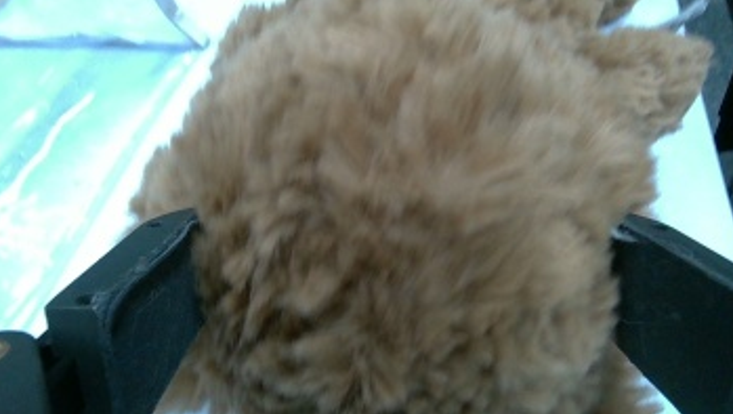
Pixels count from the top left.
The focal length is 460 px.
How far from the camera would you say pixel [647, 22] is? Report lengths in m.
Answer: 0.269 m.
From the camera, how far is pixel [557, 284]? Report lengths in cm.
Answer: 7.5 cm.
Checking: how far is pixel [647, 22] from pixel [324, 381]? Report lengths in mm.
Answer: 293 mm.
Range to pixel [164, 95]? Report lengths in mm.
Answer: 284 mm.
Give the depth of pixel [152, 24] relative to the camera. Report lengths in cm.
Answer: 31.3 cm.
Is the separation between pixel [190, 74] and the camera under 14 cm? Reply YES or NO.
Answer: NO.
